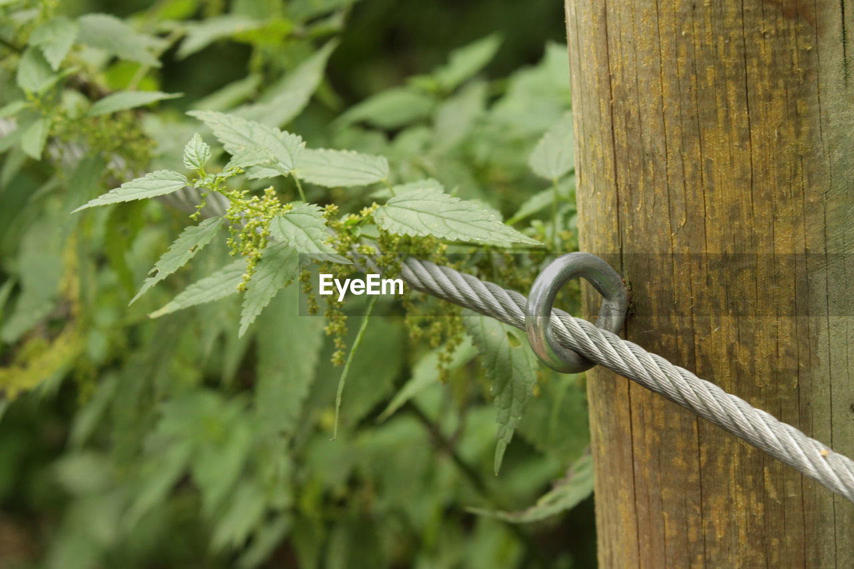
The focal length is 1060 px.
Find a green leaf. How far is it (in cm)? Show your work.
Pixel: (444, 219)
Edges: (379, 207), (540, 243)
Span in pixels = √((540 − 379)² + (243 − 207)²) = 165 px
True span ≈ 8.2 cm
Distance = focal length × true span / span in pixels = 1060 × 8.2 / 165 = 52.7 cm
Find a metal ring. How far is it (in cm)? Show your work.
Pixel: (546, 301)
Edges: (540, 359), (601, 259)
Span in pixels = √((601 − 540)² + (359 − 259)²) = 117 px
True span ≈ 5.7 cm
Distance = focal length × true span / span in pixels = 1060 × 5.7 / 117 = 51.6 cm
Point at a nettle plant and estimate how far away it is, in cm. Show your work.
Pixel: (334, 234)
Edges: (91, 200), (512, 268)
Span in pixels = √((512 − 91)² + (268 − 200)²) = 426 px
True span ≈ 21.8 cm
Distance = focal length × true span / span in pixels = 1060 × 21.8 / 426 = 54.2 cm
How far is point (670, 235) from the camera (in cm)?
52.3
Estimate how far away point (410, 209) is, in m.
0.543
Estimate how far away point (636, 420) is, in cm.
55.0
